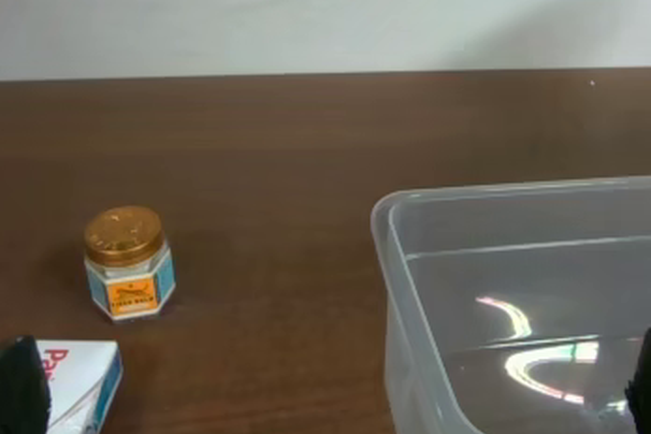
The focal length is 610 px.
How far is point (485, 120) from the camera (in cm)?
55.4
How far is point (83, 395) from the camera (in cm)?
24.8
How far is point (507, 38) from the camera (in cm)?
64.7
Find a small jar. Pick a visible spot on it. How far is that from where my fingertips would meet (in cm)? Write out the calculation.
Where the fingertips would meet: at (341, 364), depth ~ 9.5 cm
Small jar: at (130, 262), depth ~ 30.5 cm
Forward = object depth - fingertip depth = 30.5 - 9.5 = 21.0 cm
Right of the fingertips ~ -10.8 cm
Down from the fingertips ~ 2.3 cm
Distance = sqrt(forward**2 + right**2 + down**2) = sqrt(21.0**2 + (-10.8)**2 + 2.3**2) = 23.7 cm
